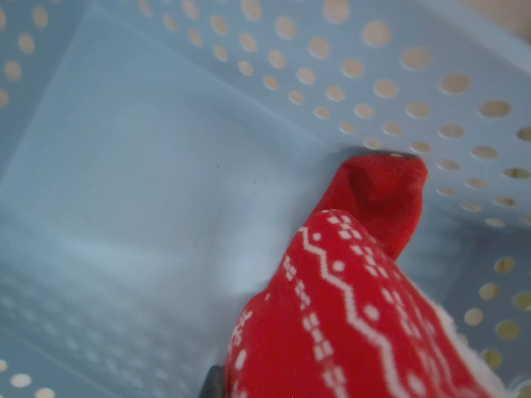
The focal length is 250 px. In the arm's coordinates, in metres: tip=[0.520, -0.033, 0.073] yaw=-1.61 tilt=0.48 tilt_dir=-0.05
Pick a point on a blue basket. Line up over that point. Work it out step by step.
Blue basket: pixel (88, 239)
Spot straight below the gripper: (230, 373)
Error right in the image ≈ -0.085 m
Error up in the image ≈ 0.048 m
Image right, in the arm's axes = (cos(yaw), sin(yaw)) = (cos(-1.61), sin(-1.61)) = (-0.039, -0.999)
Image up, in the arm's axes = (-sin(yaw), cos(yaw)) = (0.999, -0.039)
Move = error right × image right + error up × image up = -0.085 × (-0.039, -0.999) + 0.048 × (0.999, -0.039) = (0.051, 0.083) m
Goal = tip + move = (0.520, -0.033) + (0.051, 0.083) = (0.571, 0.050) m
Length of the move = √(0.051² + 0.083²) = 0.097 m
Lined up before the move (within 0.02 m)? 0.097 ≥ 0.02, so no
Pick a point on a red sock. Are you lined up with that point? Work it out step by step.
Red sock: pixel (377, 186)
Spot straight below the gripper: (230, 373)
Error right in the image ≈ 0.072 m
Error up in the image ≈ 0.072 m
Image right, in the arm's axes = (cos(yaw), sin(yaw)) = (cos(-1.61), sin(-1.61)) = (-0.039, -0.999)
Image up, in the arm's axes = (-sin(yaw), cos(yaw)) = (0.999, -0.039)
Move = error right × image right + error up × image up = 0.072 × (-0.039, -0.999) + 0.072 × (0.999, -0.039) = (0.069, -0.075) m
Goal = tip + move = (0.520, -0.033) + (0.069, -0.075) = (0.589, -0.108) m
Length of the move = √(0.069² + (-0.075)²) = 0.102 m
Lined up (within 0.02 m)? 0.102 ≥ 0.02, so no
